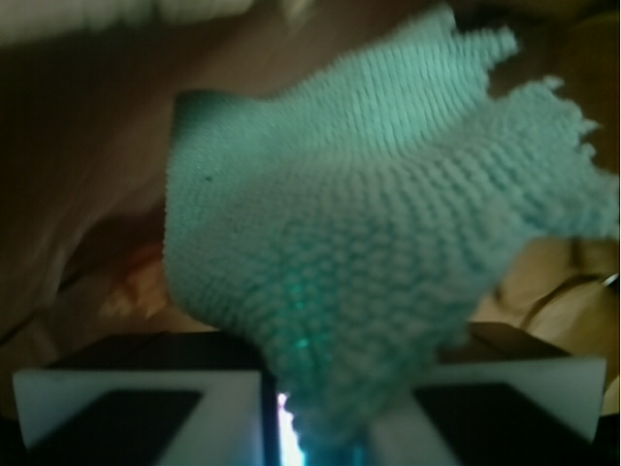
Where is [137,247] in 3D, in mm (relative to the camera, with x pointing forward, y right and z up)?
(139, -69, -4)

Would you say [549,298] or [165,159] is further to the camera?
[549,298]

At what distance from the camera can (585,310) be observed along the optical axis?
169 millimetres

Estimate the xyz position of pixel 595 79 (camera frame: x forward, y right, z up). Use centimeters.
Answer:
(13.2, 14.1, 7.5)

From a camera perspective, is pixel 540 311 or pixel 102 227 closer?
pixel 102 227

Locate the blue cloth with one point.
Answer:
[369,244]

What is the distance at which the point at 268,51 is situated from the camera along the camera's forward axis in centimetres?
11.7

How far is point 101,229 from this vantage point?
128 millimetres

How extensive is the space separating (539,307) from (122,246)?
8.62 inches

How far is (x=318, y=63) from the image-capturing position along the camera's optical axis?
0.129 meters

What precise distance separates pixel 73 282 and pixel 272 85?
120 millimetres

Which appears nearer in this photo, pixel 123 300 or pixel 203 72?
pixel 203 72

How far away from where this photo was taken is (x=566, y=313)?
169mm

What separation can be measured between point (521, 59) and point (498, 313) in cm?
12.8

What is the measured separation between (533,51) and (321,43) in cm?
10.2

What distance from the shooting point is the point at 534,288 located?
0.555ft

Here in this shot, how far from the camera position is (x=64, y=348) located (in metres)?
0.141

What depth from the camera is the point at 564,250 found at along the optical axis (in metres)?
0.166
